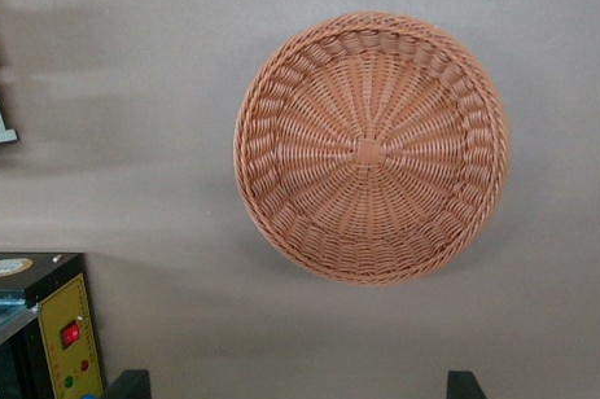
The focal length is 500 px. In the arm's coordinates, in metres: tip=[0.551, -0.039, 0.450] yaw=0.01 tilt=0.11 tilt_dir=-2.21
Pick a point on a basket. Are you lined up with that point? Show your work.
Basket: at (369, 143)
Going straight down, the gripper lands at: (351, 169)
Offset right in the picture: about 0.021 m
Offset up in the picture: about 0.031 m
Picture right, in the arm's axes = (cos(yaw), sin(yaw)) = (cos(0.01), sin(0.01)) = (1.000, 0.010)
Picture up, in the arm's axes = (-sin(yaw), cos(yaw)) = (-0.010, 1.000)
Move = offset right * picture right + offset up * picture up = 0.021 * (1.000, 0.010) + 0.031 * (-0.010, 1.000) = (0.021, 0.031) m
Target = tip + move = (0.551, -0.039) + (0.021, 0.031) = (0.572, -0.008) m
Distance to move = sqrt(0.021^2 + 0.031^2) = 0.037 m
Lined up (within 0.02 m)? 0.037 >= 0.02, so no
